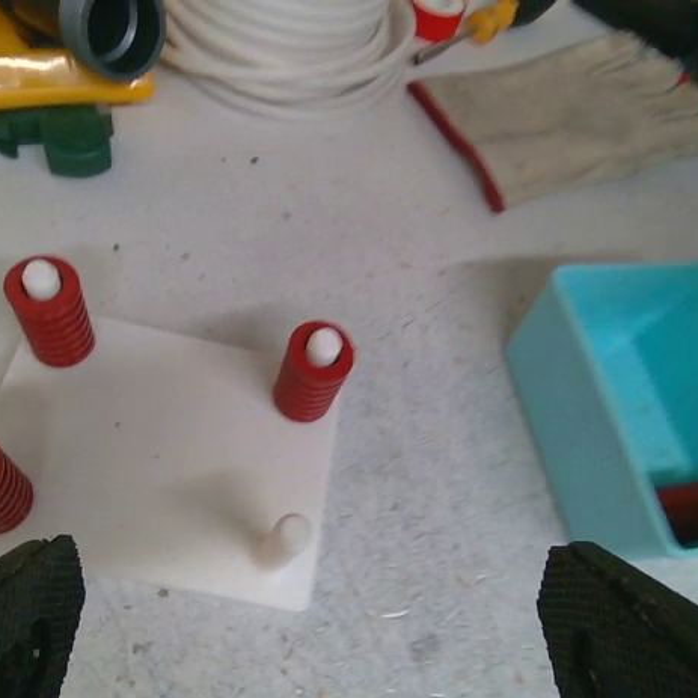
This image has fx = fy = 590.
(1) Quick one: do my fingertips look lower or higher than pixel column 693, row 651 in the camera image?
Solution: higher
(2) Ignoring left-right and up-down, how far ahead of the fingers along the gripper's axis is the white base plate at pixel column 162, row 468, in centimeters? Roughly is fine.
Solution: 15
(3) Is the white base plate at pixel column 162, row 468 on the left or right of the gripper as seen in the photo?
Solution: left
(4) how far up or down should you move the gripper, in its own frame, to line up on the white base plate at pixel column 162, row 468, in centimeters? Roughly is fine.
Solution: down by 9
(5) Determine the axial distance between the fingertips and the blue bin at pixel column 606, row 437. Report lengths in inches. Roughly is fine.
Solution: 6
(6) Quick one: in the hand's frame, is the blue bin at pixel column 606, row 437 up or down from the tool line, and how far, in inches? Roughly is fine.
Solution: down by 3
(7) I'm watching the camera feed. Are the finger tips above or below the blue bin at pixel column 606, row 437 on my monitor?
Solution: below
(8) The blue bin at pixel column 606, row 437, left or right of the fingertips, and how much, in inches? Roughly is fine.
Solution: right by 5
